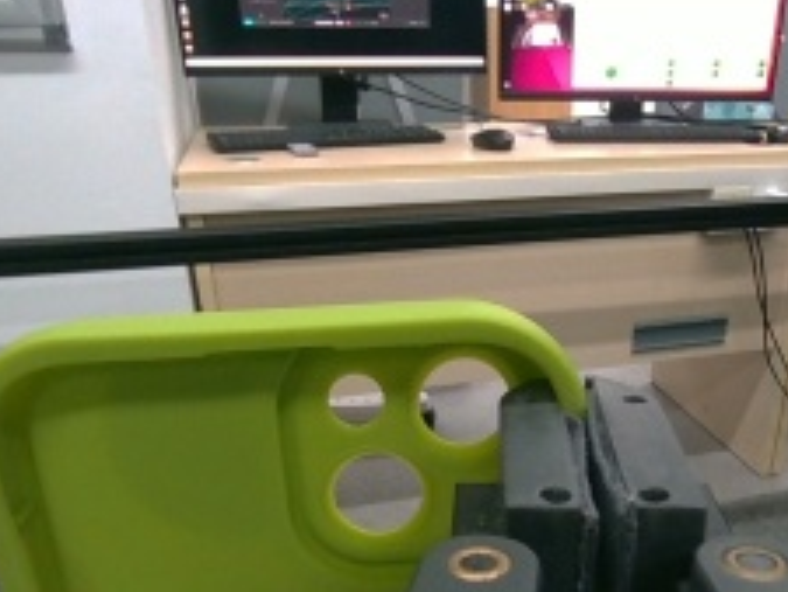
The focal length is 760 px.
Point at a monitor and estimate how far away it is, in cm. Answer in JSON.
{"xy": [611, 40], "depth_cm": 163.4}
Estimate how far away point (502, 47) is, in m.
1.62
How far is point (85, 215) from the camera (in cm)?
113.8
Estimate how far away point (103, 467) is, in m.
0.11
